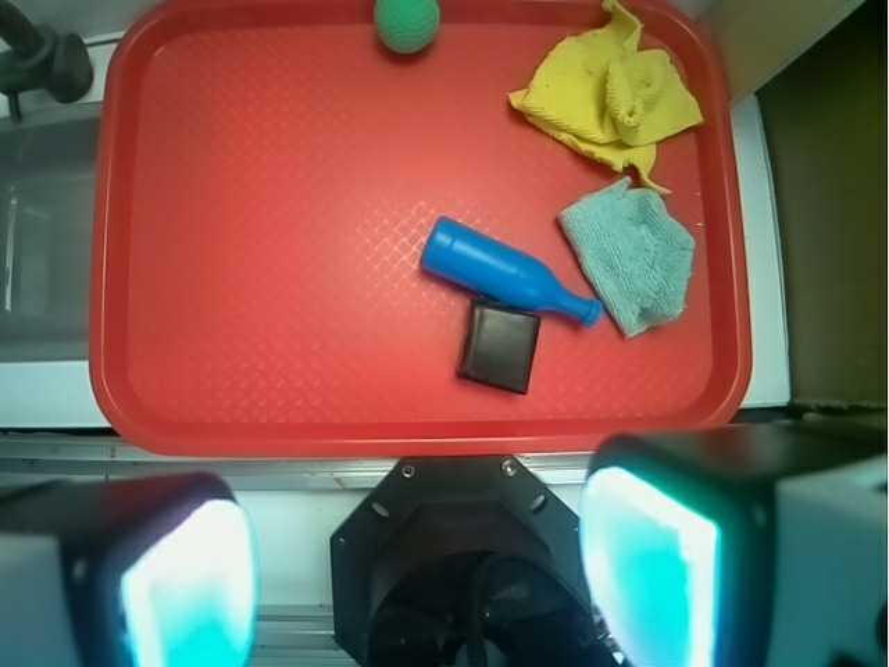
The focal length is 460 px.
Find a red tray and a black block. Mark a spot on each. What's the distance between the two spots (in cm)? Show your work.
Red tray: at (279, 391), depth: about 28.5 cm
Black block: at (500, 349), depth: about 27.5 cm
Difference across the image: about 13.8 cm
Depth difference = 28.5 - 27.5 = 1.0 cm
Total distance = sqrt(difference across the image^2 + depth difference^2) = sqrt(13.8^2 + 1.0^2) = 13.8 cm
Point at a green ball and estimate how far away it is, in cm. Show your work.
Location: (406, 21)
Edge pixels: (377, 27), (438, 27)
Apparent size = 438 - 377 = 61 px
True size: about 3.8 cm
Distance from the camera = focal length * true size / apparent size = 460 * 3.8 / 61 = 28.7 cm
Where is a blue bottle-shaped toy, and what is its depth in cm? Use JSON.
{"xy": [510, 273], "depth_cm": 26.6}
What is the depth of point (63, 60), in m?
0.277
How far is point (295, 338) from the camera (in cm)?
28.6
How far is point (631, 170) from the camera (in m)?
0.301
